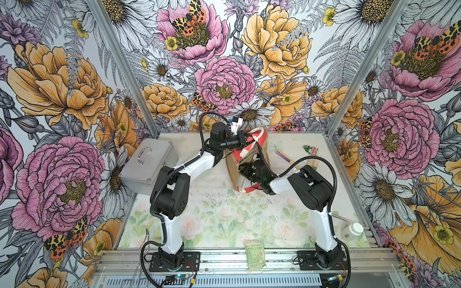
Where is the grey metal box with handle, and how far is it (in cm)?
(154, 153), 92.5 cm
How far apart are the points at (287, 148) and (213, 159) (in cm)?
62.1
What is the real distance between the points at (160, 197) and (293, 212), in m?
0.64
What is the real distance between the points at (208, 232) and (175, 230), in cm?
26.5
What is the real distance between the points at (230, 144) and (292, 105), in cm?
56.7
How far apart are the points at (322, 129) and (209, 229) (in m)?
0.98
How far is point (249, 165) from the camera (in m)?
0.93
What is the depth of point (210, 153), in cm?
70.0
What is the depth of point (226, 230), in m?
0.84
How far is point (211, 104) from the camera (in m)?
1.11
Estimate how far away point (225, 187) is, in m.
0.97
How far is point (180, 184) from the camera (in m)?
0.52
